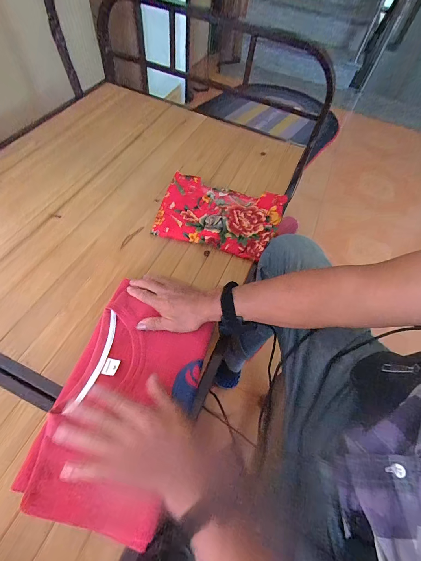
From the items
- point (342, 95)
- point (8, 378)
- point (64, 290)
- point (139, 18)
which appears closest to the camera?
point (8, 378)

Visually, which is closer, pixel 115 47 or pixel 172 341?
pixel 172 341

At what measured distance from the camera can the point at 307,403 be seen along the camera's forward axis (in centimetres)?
43.8

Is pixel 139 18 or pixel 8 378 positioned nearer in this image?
pixel 8 378

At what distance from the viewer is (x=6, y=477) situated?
0.39m

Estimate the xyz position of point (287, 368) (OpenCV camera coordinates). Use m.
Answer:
(0.138, 0.159, 0.489)

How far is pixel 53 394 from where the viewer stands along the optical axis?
447mm

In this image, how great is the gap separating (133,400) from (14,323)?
1.027ft

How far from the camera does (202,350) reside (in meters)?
0.48

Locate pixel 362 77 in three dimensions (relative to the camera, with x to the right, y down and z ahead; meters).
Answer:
(1.155, -1.540, 2.055)

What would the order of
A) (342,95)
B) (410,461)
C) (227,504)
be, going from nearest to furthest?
(410,461)
(227,504)
(342,95)

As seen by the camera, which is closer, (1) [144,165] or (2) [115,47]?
(1) [144,165]

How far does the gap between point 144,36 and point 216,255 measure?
137.0 cm

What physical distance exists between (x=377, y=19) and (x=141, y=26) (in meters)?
1.26

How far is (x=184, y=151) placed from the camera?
782 mm

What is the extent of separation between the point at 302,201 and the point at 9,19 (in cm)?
144.5

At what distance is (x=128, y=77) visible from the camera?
4.186 feet

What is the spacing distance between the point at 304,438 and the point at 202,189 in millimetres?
630

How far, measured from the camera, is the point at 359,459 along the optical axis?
0.915 feet

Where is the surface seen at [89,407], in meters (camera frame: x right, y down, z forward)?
(-0.165, 0.173, 0.369)

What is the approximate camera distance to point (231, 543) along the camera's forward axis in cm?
27.6

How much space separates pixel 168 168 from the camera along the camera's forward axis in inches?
31.68

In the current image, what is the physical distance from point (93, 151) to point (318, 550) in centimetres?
122.5
